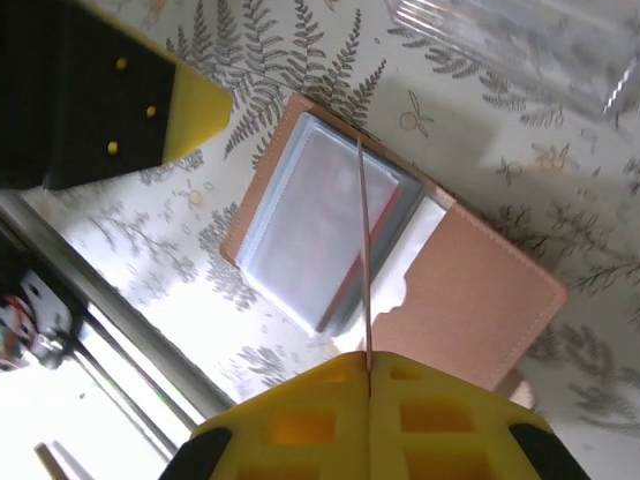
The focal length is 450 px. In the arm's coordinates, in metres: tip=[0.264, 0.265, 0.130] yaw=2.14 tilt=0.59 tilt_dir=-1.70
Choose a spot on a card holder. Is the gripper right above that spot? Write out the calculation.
Card holder: pixel (479, 300)
Spot straight below the gripper: (477, 273)
Gap right in the image ≈ 0.002 m
Gap up in the image ≈ -0.011 m
Image right, in the arm's axes = (cos(yaw), sin(yaw)) = (cos(2.14), sin(2.14)) = (-0.539, 0.842)
Image up, in the arm's axes = (-sin(yaw), cos(yaw)) = (-0.842, -0.539)
Move = gap right × image right + gap up × image up = 0.002 × (-0.539, 0.842) + (-0.011) × (-0.842, -0.539) = (0.008, 0.008) m
New position = tip + move = (0.264, 0.265) + (0.008, 0.008) = (0.272, 0.273) m
Length of the move = √(0.008² + 0.008²) = 0.011 m
Lined up (within 0.02 m)? 0.011 < 0.02, so yes
